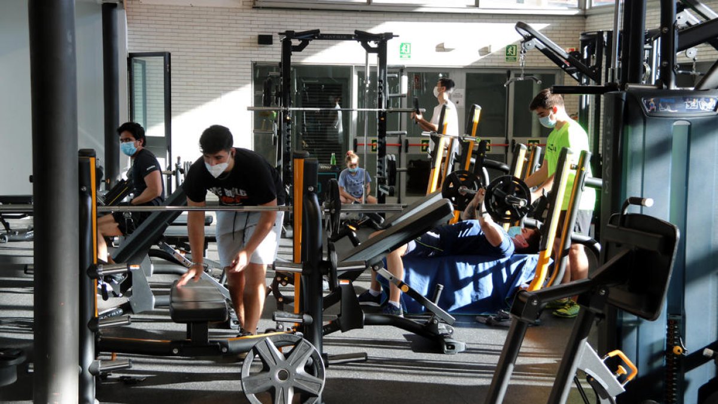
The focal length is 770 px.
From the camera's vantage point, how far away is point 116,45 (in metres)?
10.3

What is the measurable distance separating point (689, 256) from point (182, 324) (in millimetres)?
3205

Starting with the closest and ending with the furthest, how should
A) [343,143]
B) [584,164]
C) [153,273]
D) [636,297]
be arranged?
[636,297]
[584,164]
[153,273]
[343,143]

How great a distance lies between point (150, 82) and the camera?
10609 mm

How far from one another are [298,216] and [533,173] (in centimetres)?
294

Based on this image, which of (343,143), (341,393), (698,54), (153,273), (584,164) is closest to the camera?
(341,393)

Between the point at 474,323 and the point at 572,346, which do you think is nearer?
the point at 572,346

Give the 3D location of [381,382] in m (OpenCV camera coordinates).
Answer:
(0.11, 0.85, 3.60)

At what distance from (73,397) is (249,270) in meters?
1.16

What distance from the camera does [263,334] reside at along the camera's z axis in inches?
131

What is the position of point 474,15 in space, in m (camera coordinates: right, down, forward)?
(1.63, -2.64, 10.85)

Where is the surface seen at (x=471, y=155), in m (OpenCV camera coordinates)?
(0.96, -0.39, 6.49)

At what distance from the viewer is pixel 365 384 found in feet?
11.7

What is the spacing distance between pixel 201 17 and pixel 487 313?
7.17 m

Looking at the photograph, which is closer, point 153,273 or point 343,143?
point 153,273

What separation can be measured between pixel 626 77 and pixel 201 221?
213 centimetres

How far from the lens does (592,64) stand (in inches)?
278

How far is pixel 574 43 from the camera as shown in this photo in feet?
36.1

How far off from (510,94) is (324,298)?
24.5 feet

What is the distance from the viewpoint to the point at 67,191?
2871 millimetres

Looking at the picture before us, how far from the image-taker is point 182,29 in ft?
34.7

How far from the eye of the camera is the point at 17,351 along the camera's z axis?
11.8ft

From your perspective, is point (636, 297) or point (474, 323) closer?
point (636, 297)
